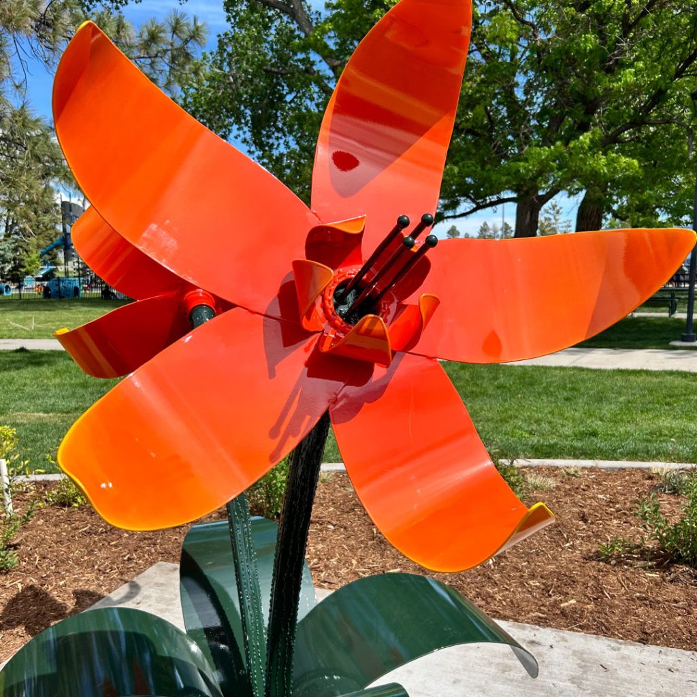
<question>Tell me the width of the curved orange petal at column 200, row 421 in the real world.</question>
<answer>28 cm.</answer>
